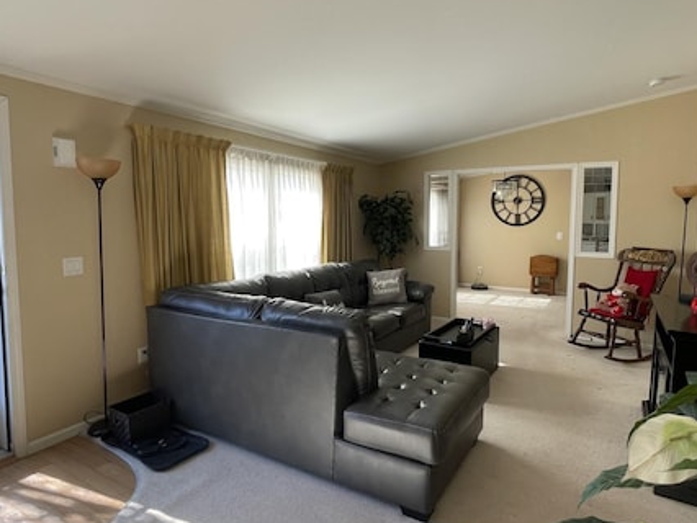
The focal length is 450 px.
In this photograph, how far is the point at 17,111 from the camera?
262 centimetres

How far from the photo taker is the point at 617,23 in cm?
271

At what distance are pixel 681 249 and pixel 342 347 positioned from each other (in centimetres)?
422

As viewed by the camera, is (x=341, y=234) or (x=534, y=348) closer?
(x=534, y=348)

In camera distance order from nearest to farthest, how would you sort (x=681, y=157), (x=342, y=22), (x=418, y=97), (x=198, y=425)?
(x=342, y=22) < (x=198, y=425) < (x=418, y=97) < (x=681, y=157)

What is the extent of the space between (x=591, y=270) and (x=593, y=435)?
107 inches

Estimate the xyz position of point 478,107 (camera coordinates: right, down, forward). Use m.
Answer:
(1.27, -1.50, 4.28)

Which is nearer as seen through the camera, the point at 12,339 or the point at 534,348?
the point at 12,339

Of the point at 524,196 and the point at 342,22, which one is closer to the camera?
the point at 342,22

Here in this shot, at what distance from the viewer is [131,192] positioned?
3.21 m

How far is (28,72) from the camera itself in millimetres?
2637

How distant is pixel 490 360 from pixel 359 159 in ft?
10.8

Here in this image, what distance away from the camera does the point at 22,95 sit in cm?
264

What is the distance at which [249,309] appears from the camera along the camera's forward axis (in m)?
2.66

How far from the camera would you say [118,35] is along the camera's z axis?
90.7 inches

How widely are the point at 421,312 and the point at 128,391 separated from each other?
2.82 meters

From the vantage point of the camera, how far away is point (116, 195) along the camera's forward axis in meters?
3.13

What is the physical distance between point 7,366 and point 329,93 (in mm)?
2776

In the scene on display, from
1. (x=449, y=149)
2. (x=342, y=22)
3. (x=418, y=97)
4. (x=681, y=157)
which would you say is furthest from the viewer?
(x=449, y=149)

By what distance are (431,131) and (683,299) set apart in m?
2.97

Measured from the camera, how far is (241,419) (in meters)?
2.66

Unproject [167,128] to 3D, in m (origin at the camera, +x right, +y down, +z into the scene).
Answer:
(-1.35, -1.00, 3.41)

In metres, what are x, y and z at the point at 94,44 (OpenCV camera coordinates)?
(-1.33, -1.14, 2.39)
